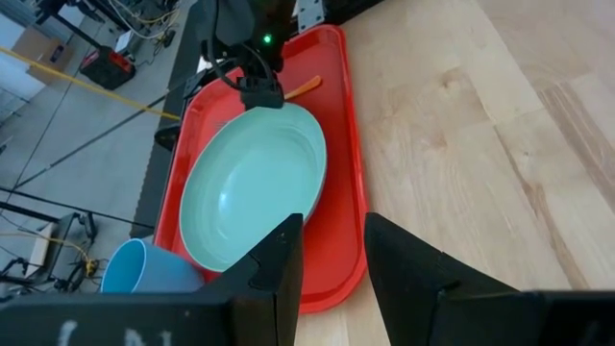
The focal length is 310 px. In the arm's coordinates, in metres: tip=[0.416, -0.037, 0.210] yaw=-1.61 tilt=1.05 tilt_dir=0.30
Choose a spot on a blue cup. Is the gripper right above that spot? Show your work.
Blue cup: at (146, 269)
Spot straight below the gripper: (450, 323)
Gap right in the image ≈ -0.283 m
Gap up in the image ≈ 0.065 m
Image right, in the arm's axes = (cos(yaw), sin(yaw)) = (cos(-1.61), sin(-1.61)) = (-0.039, -0.999)
Image up, in the arm's axes = (-sin(yaw), cos(yaw)) = (0.999, -0.039)
Move = gap right × image right + gap up × image up = -0.283 × (-0.039, -0.999) + 0.065 × (0.999, -0.039) = (0.076, 0.280) m
New position = tip + move = (0.416, -0.037) + (0.076, 0.280) = (0.492, 0.243) m
Distance to move = √(0.076² + 0.280²) = 0.290 m
Lined up (within 0.02 m)? 0.290 ≥ 0.02, so no
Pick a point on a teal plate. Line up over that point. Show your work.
Teal plate: at (257, 174)
Spot straight below the gripper: (450, 323)
Gap right in the image ≈ -0.216 m
Gap up in the image ≈ 0.221 m
Image right, in the arm's axes = (cos(yaw), sin(yaw)) = (cos(-1.61), sin(-1.61)) = (-0.039, -0.999)
Image up, in the arm's axes = (-sin(yaw), cos(yaw)) = (0.999, -0.039)
Move = gap right × image right + gap up × image up = -0.216 × (-0.039, -0.999) + 0.221 × (0.999, -0.039) = (0.229, 0.207) m
New position = tip + move = (0.416, -0.037) + (0.229, 0.207) = (0.645, 0.170) m
Distance to move = √(0.229² + 0.207²) = 0.309 m
Already lined up (within 0.02 m)? 0.309 ≥ 0.02, so no
